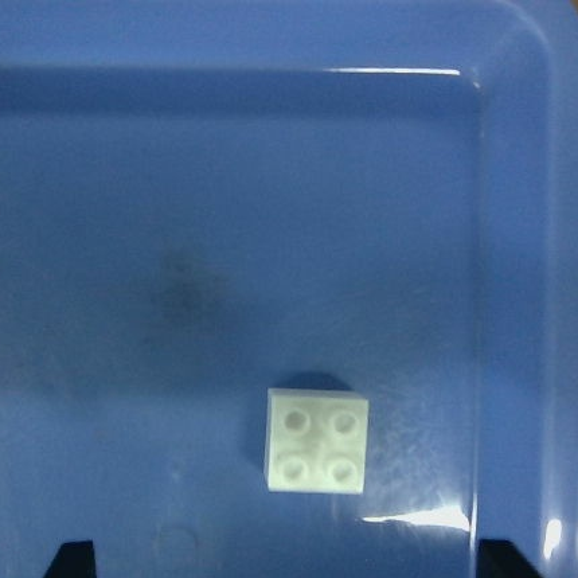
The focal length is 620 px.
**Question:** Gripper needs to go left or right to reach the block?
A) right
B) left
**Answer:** A

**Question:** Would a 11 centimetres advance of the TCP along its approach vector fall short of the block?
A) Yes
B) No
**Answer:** B

